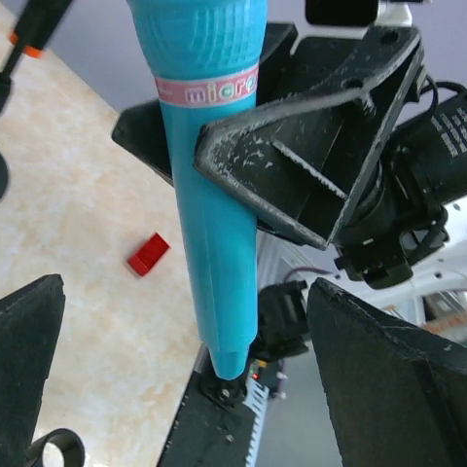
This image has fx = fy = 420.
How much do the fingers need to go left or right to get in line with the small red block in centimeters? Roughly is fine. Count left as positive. 4
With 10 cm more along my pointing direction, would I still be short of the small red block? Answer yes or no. Yes
